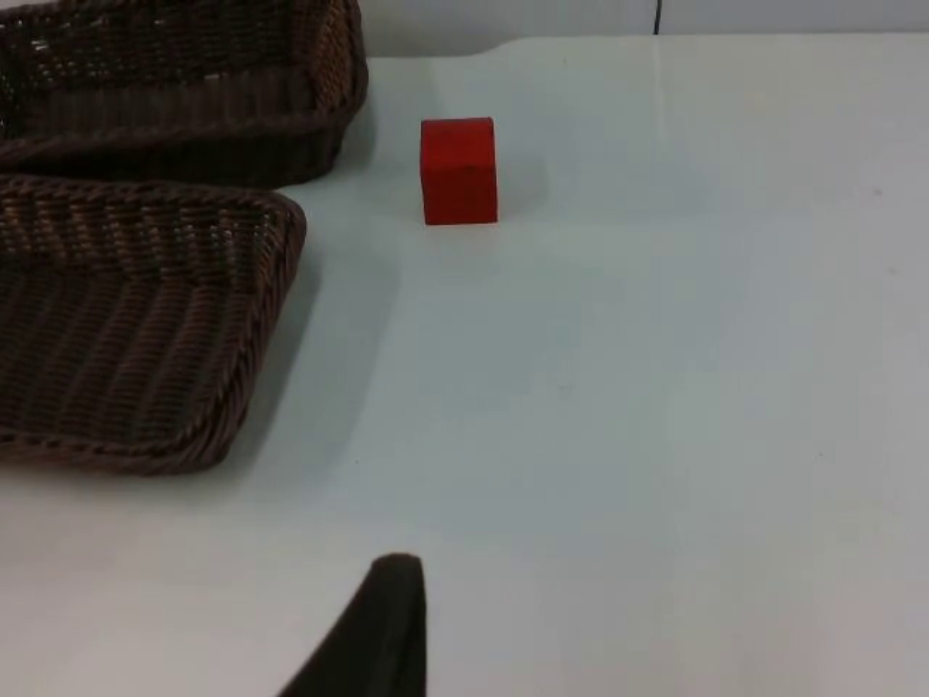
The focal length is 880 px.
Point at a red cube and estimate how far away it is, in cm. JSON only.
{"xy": [460, 173], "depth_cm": 55.8}
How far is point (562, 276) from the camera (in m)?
0.556
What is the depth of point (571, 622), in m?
0.410
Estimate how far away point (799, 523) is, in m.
0.436
